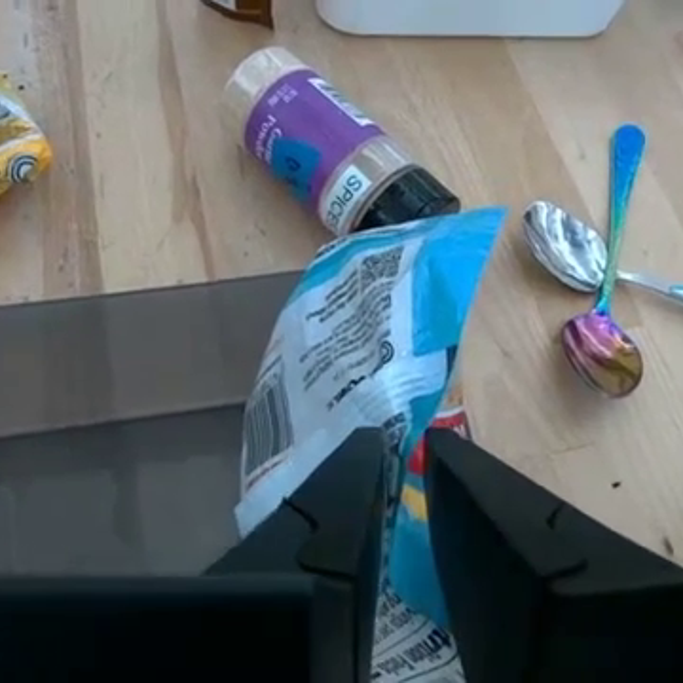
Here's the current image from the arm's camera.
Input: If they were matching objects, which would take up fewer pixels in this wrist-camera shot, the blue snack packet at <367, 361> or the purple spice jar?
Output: the purple spice jar
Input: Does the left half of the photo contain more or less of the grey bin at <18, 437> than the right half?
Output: more
